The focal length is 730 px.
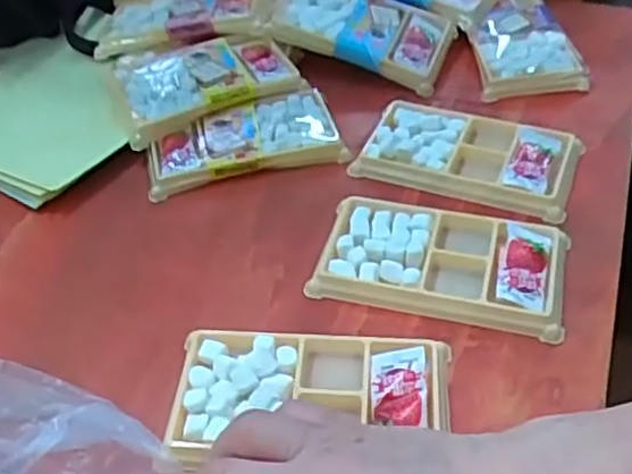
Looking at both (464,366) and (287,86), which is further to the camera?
(287,86)

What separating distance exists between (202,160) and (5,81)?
235mm

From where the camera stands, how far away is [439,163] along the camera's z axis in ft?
1.583

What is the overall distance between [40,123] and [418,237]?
331 millimetres

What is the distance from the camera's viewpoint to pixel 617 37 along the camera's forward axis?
1.920ft

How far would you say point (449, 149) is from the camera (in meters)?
0.488

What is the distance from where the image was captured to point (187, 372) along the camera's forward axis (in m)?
0.375

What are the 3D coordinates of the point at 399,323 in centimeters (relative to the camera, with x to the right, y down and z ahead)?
(4.6, 4.8, 40.3)

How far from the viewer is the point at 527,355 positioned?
0.379 metres

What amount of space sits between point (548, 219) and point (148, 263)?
24.6cm

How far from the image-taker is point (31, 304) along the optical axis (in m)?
0.425

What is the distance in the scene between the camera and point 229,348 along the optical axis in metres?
0.385

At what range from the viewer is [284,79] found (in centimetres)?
53.7

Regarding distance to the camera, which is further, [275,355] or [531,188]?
[531,188]

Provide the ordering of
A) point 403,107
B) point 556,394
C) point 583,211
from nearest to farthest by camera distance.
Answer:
point 556,394
point 583,211
point 403,107

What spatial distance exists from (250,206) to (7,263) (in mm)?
155

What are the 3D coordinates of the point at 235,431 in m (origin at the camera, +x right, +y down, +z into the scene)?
(-0.032, 0.078, 0.291)

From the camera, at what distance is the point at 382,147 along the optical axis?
1.586 ft

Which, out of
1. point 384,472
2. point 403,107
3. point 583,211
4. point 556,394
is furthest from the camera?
point 403,107

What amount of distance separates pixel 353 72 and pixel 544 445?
361mm

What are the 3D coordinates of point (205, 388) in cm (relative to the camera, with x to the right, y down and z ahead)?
(-5.4, 7.5, 35.9)

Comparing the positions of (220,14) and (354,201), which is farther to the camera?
(220,14)

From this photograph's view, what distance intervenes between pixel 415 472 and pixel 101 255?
0.837 ft
